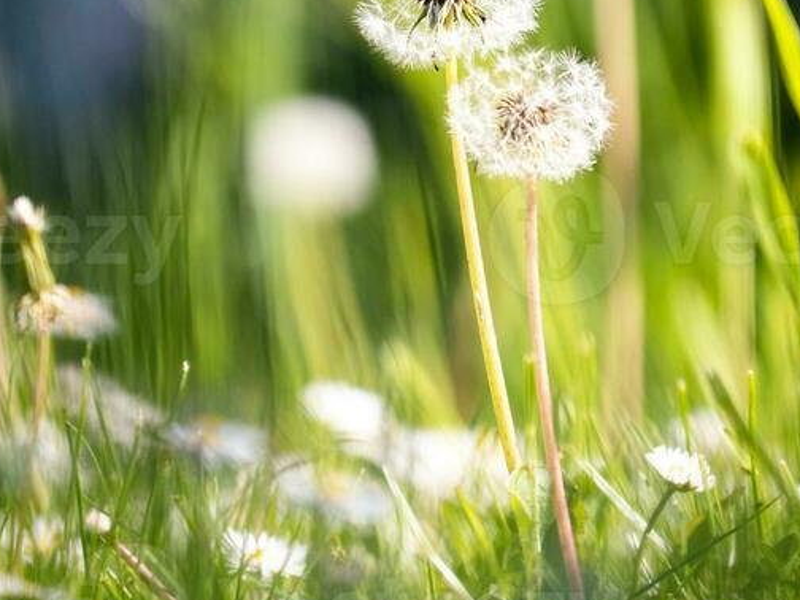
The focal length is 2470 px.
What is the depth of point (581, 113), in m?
0.536
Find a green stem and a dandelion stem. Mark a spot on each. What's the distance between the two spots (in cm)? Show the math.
Green stem: pixel (483, 294), depth ≈ 53.0 cm
Dandelion stem: pixel (545, 394), depth ≈ 52.5 cm
Difference in the image plane ≈ 2.5 cm
Depth difference = 53.0 - 52.5 = 0.5 cm
Distance = sqrt(difference in the image plane^2 + depth difference^2) = sqrt(2.5^2 + 0.5^2) = 2.5 cm
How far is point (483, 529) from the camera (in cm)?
56.6
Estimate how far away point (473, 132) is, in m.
0.532
